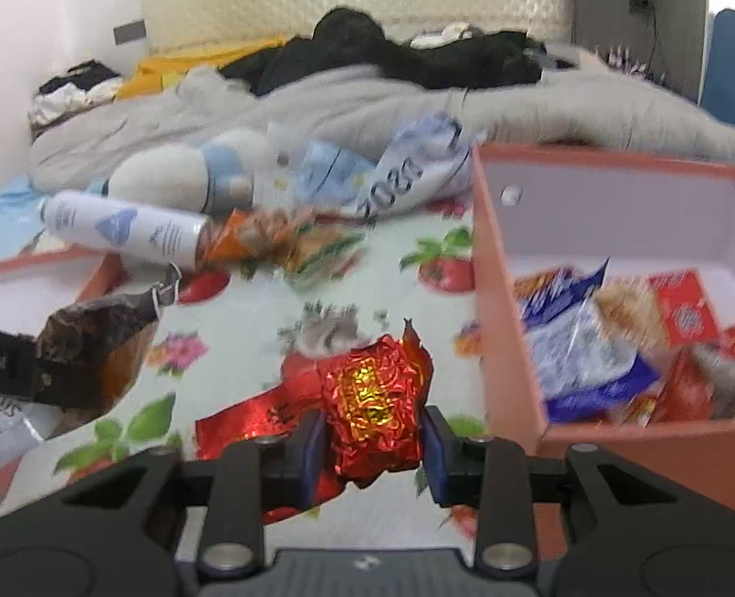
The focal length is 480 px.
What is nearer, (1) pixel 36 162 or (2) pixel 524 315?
(2) pixel 524 315

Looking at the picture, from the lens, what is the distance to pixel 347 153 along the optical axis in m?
0.620

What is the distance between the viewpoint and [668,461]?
0.466 feet

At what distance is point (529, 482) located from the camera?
7.7 centimetres

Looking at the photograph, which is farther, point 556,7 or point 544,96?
point 556,7

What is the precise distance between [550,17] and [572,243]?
176.6cm

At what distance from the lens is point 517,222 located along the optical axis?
1.447 ft

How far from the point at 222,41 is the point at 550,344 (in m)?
1.947

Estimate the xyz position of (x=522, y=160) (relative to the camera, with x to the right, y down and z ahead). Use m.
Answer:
(0.142, -0.127, 0.410)

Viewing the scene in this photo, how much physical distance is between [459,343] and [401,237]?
0.601ft

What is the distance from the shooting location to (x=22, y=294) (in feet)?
1.593

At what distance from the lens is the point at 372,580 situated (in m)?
0.052

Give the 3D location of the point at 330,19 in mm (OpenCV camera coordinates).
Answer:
(-100, -756, 1132)

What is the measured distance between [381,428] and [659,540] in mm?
94

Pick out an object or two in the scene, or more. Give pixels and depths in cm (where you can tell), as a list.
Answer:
- open pink box [606, 422]
- red foil snack packet [368, 403]: 14.4 cm

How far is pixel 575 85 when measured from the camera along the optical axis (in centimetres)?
85.0

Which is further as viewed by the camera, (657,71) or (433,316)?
(657,71)

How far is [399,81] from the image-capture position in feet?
2.830
